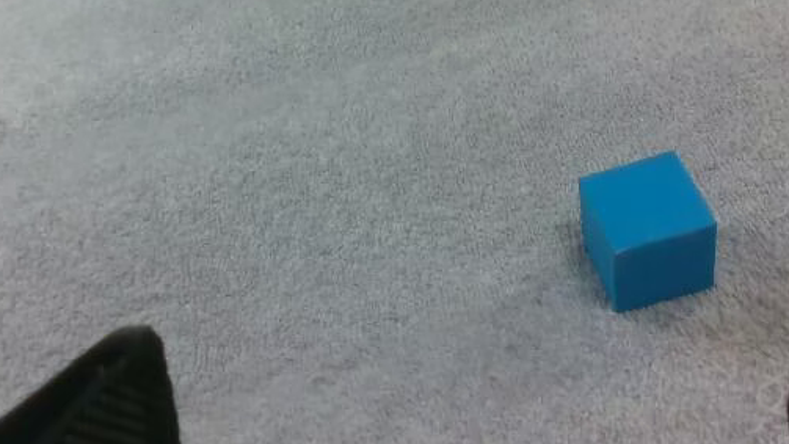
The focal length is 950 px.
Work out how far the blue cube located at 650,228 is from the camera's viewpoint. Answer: approximately 30.5 centimeters
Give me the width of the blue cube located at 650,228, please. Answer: approximately 4.6 centimeters
